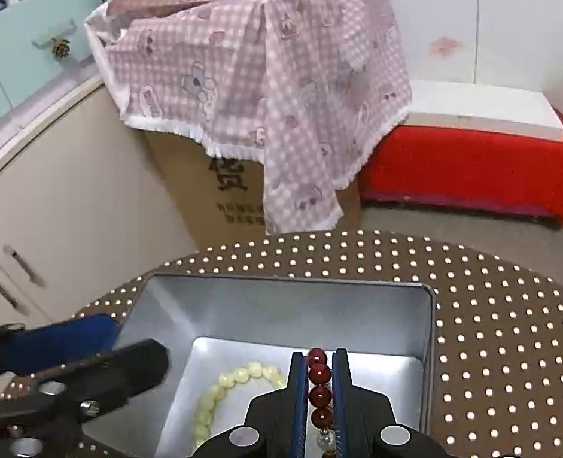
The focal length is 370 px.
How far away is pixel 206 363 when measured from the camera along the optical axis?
0.215 meters

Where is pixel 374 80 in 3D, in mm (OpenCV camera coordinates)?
(255, -431, 977)

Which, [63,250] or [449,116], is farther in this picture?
[449,116]

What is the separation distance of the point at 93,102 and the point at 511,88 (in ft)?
4.389

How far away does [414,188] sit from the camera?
117.5 centimetres

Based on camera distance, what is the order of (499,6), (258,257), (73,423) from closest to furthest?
(73,423), (258,257), (499,6)

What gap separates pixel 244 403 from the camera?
188 millimetres

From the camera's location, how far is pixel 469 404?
0.159 metres

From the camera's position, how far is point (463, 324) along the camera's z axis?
0.195 m

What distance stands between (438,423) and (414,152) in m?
1.046

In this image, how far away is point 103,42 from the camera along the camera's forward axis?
29.26 inches

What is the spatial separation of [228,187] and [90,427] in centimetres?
83.5

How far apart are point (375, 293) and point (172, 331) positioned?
0.398 feet

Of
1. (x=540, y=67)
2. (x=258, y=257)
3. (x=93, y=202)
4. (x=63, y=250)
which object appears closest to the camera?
(x=258, y=257)

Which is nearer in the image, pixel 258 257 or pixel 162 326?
pixel 162 326

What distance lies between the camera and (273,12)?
1.919 ft

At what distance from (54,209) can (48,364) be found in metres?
0.704

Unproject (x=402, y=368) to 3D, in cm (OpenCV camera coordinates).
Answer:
(6.5, 7.5, 18.3)

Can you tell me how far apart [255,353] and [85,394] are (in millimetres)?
132

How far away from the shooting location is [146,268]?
0.987m

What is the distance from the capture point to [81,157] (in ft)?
2.478

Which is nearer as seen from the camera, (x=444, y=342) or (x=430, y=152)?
(x=444, y=342)

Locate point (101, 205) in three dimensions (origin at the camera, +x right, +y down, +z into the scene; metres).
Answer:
(-0.437, -0.067, 0.825)
